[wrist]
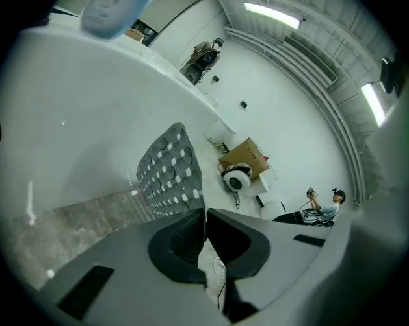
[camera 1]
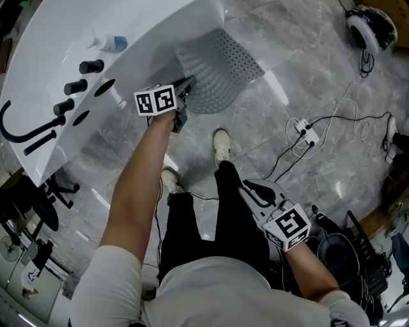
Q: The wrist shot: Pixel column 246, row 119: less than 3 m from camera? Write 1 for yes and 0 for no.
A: 1
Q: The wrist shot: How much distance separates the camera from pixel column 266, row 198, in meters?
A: 2.09 m
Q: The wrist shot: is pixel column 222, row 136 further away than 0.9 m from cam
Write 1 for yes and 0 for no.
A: 1
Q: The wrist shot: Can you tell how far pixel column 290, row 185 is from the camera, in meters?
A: 1.81 m
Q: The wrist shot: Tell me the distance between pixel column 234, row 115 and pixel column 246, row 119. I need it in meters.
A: 0.30 m
